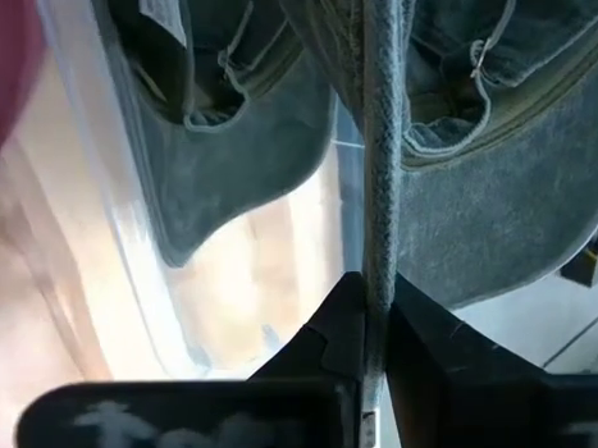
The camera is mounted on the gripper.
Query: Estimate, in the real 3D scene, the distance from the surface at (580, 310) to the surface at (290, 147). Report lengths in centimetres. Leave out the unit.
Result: 355.6
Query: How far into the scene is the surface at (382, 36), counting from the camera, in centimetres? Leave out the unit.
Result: 7.0
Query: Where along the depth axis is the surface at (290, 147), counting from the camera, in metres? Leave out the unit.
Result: 0.284
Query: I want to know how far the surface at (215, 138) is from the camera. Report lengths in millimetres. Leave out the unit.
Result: 250
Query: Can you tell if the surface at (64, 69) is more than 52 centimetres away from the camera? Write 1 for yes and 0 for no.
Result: 0
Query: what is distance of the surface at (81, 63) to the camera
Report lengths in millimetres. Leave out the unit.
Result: 253
